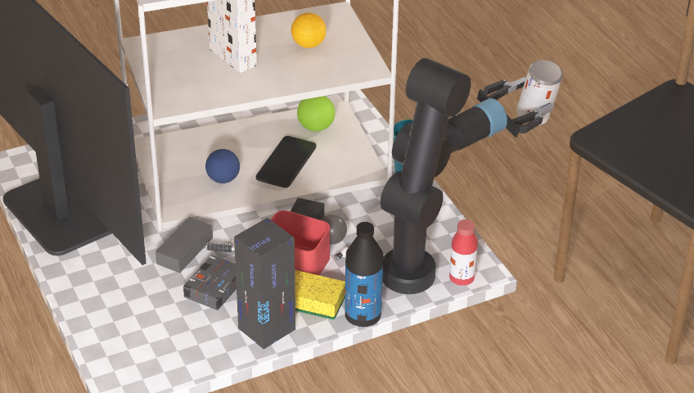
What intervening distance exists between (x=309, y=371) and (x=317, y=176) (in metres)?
0.869

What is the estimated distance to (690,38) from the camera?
3.779m

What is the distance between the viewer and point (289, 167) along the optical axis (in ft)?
9.813

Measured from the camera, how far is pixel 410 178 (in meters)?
2.623

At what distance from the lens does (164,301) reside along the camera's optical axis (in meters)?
2.727

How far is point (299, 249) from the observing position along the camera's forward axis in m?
2.727

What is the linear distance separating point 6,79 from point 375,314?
843 mm

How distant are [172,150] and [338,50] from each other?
40.9cm

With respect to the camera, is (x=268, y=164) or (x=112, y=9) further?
(x=112, y=9)

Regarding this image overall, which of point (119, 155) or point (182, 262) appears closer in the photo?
point (119, 155)

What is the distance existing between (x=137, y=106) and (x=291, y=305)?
6.685 feet

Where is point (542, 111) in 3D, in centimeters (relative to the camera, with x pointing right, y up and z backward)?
(37.1, 16.1, -290.2)

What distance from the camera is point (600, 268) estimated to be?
401.8 cm

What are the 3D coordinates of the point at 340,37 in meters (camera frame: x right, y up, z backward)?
(-0.013, 0.305, -2.927)

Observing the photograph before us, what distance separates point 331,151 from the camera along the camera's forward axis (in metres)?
3.044

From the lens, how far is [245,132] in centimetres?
309.1

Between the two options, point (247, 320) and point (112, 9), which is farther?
point (112, 9)
